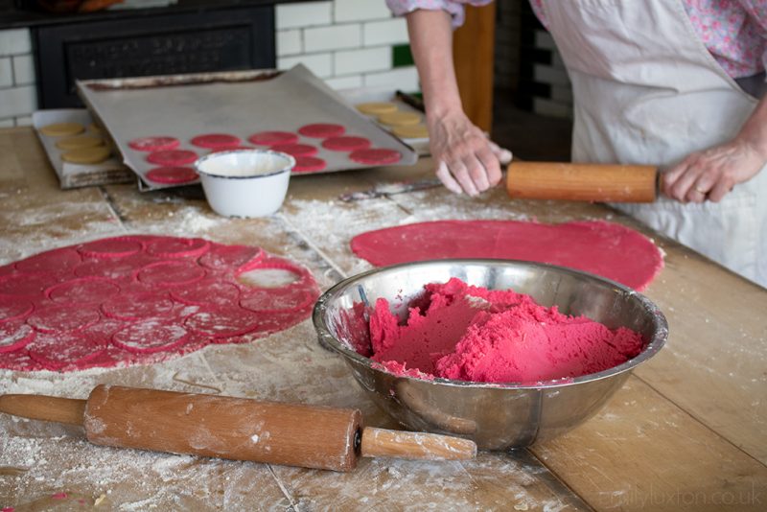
the metal baking tray near <226, 113> camera distance - 2.50 m
the pink dough round on tray near <172, 174> camera distance - 2.17 m
pixel <286, 119> camera distance - 2.48 m
the pink rolled dough sheet near <521, 244> camera distance - 2.00 m
